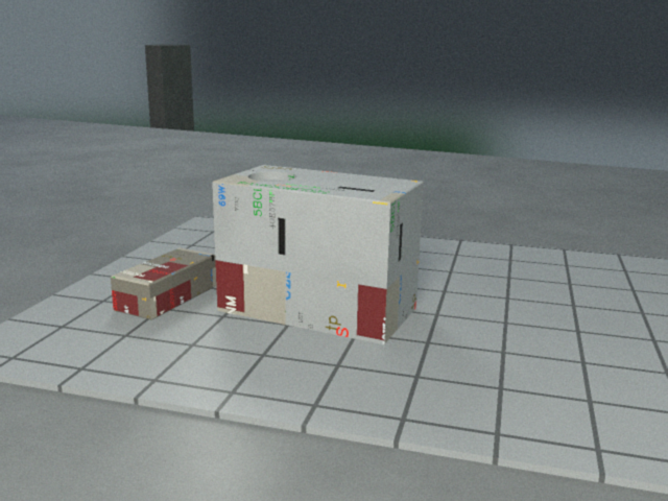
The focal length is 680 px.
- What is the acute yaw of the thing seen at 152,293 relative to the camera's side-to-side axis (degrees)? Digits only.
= 64
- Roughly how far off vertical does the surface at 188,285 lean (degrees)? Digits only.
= 0
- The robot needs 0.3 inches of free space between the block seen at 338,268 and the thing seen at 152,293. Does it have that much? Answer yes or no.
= yes
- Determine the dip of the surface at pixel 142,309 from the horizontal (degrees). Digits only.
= 90
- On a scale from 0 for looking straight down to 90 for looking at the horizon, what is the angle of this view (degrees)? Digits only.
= 72
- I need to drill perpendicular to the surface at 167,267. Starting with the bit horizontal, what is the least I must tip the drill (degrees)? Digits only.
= 90
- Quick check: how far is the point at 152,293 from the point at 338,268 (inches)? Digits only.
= 3.6
